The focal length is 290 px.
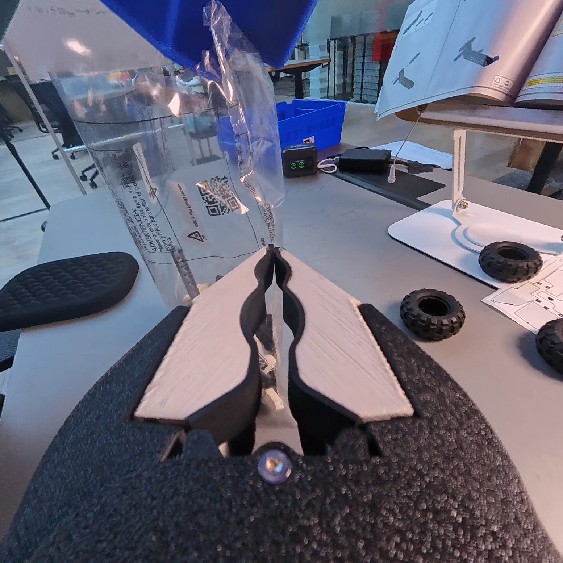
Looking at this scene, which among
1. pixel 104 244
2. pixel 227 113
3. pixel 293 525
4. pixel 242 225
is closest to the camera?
pixel 293 525

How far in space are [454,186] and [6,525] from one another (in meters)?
0.565

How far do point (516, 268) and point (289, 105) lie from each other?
81.0 centimetres

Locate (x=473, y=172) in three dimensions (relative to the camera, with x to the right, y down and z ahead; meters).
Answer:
(1.459, -0.839, 2.245)

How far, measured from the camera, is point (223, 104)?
12.4 cm

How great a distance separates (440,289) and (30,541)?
14.32 inches

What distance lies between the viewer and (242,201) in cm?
14.4

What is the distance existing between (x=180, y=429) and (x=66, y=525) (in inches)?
0.85

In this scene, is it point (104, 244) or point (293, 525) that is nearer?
point (293, 525)

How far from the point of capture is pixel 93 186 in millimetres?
2915

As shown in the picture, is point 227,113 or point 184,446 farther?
point 227,113

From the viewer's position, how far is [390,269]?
0.371 meters

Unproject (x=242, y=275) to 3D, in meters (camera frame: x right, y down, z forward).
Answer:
(-0.015, -0.003, 0.111)

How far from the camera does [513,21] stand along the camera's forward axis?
254 mm

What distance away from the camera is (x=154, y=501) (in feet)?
0.155

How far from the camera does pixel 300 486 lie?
0.050 m

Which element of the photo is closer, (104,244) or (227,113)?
(227,113)

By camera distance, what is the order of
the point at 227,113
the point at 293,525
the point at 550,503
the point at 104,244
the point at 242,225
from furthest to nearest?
the point at 104,244
the point at 550,503
the point at 242,225
the point at 227,113
the point at 293,525

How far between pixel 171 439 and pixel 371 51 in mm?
6048

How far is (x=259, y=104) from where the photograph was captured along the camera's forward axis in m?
0.129

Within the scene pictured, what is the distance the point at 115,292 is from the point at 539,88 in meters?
0.475

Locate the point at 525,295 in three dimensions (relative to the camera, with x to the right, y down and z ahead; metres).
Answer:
(0.254, 0.014, 0.309)

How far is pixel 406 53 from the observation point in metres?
0.356
